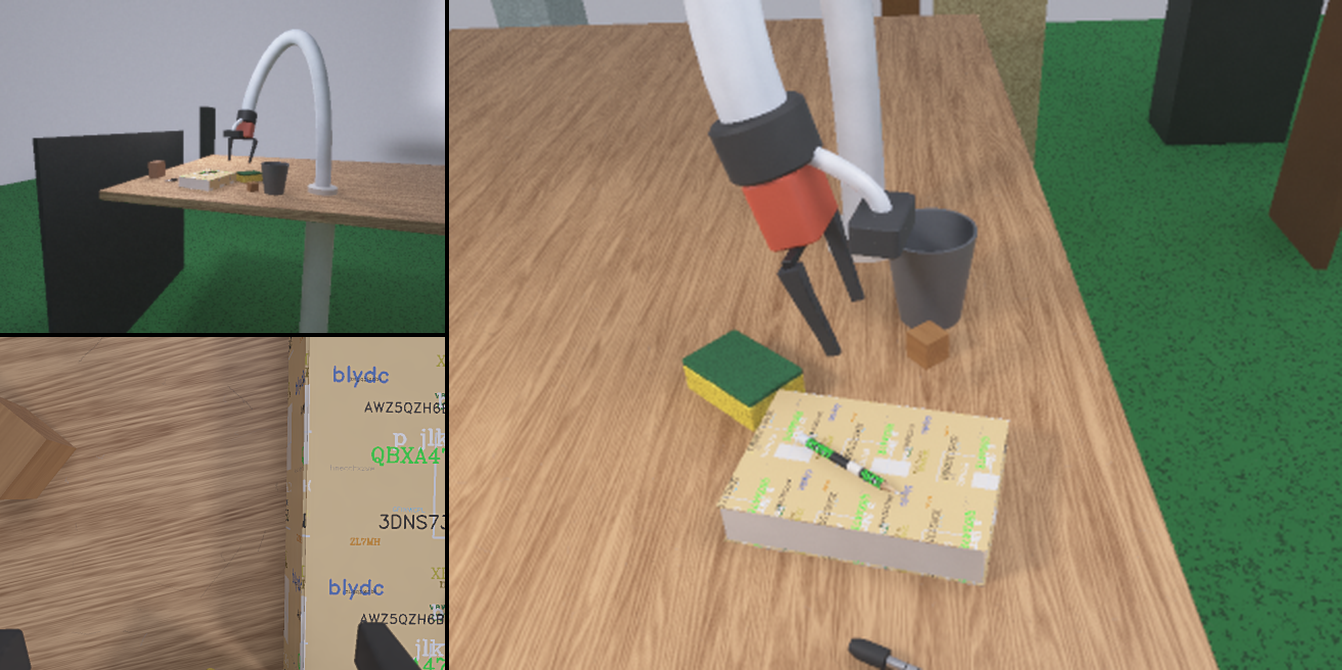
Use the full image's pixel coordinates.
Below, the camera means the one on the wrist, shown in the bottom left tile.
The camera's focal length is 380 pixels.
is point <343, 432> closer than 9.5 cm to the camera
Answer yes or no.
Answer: no
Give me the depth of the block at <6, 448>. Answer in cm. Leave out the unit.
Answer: 14
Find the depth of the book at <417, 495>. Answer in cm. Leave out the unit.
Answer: 13
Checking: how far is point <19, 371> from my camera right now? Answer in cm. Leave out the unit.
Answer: 16
